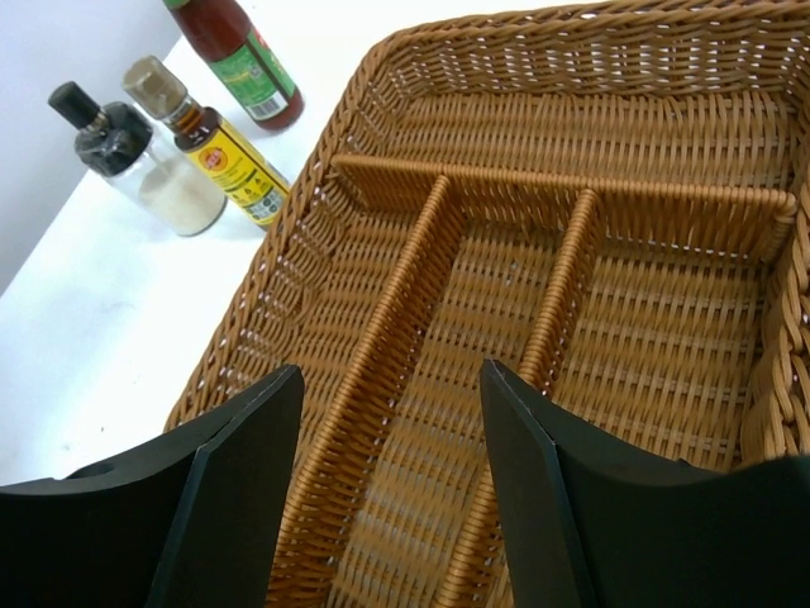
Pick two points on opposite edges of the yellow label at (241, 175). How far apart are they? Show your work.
Physical span ≈ 3.7 cm
Edges: (225, 192), (261, 155)
Span in the image = √((261 - 225)² + (192 - 155)²) = 52 px
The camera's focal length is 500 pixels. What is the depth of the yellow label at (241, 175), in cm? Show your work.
Distance = focal length · physical span / span in the image = 500 · 3.7 / 52 = 35.6 cm
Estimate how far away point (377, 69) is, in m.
0.365
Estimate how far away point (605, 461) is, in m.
0.074
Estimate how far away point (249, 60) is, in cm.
40.8
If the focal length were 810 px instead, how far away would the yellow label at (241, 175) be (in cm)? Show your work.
Distance = focal length · physical span / span in the image = 810 · 3.7 / 52 = 57.6 cm
